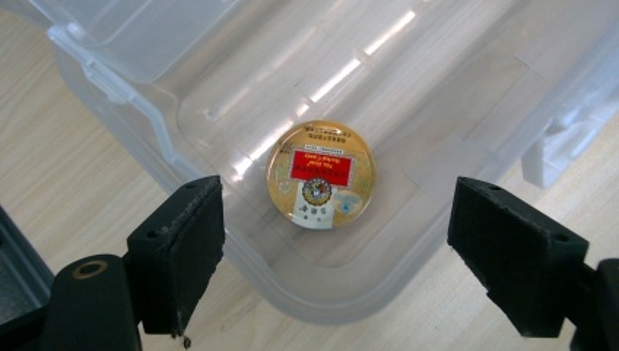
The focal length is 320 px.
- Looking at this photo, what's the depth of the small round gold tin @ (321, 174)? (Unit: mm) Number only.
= 199
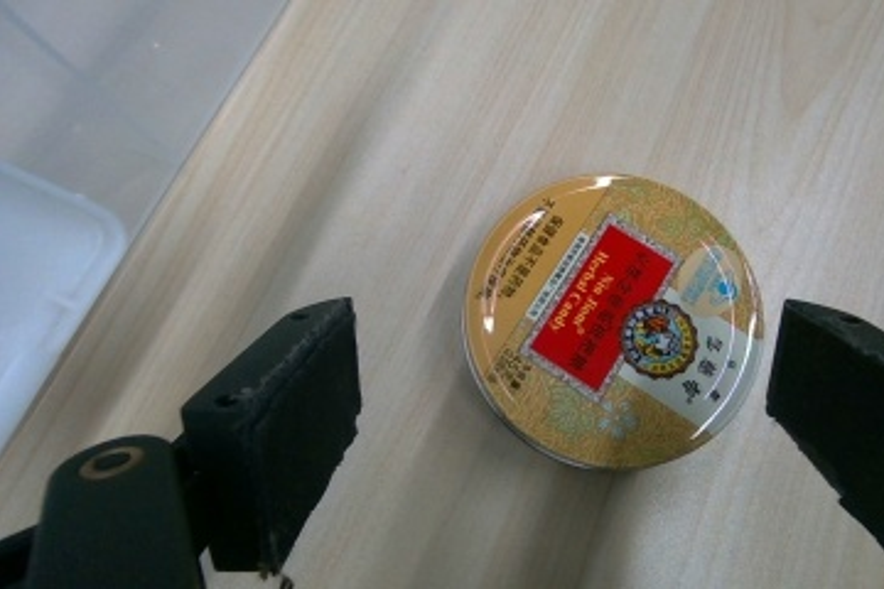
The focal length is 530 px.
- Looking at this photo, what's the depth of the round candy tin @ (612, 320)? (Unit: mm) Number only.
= 123
